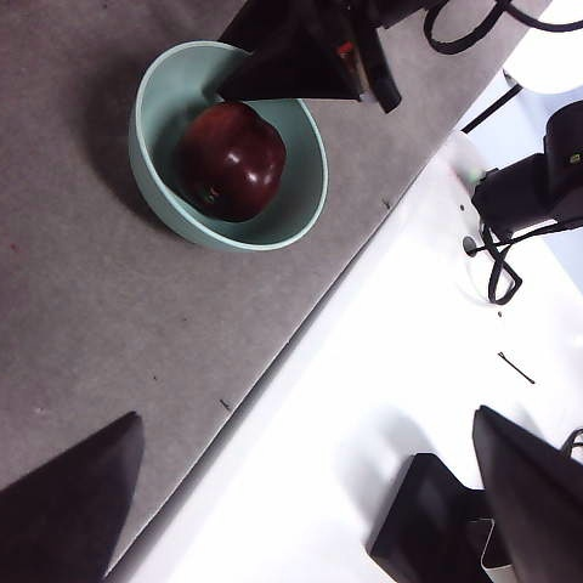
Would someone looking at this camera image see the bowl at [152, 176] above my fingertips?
yes

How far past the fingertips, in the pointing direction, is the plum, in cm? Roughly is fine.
21

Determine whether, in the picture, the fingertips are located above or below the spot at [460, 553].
above

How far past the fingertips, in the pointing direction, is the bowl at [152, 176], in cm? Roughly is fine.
17

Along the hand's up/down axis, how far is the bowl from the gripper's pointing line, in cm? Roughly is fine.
3 up

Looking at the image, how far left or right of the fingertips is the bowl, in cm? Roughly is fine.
8 to the left

